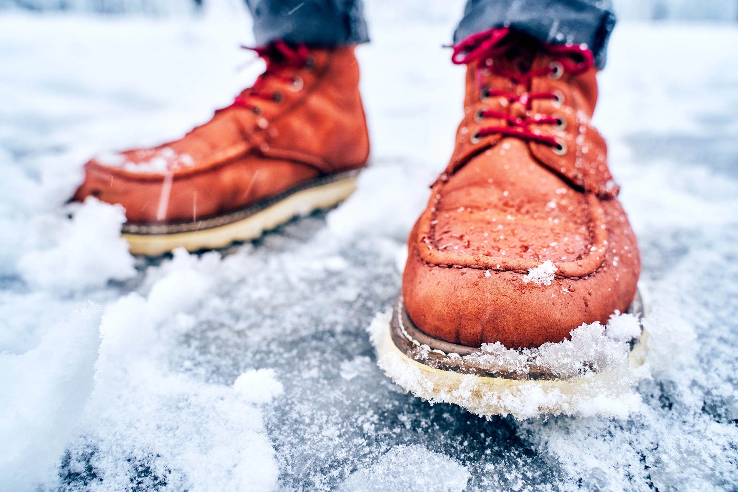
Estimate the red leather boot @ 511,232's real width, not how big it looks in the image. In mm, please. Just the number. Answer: 112
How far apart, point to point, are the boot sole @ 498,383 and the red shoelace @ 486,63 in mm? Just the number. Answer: 218
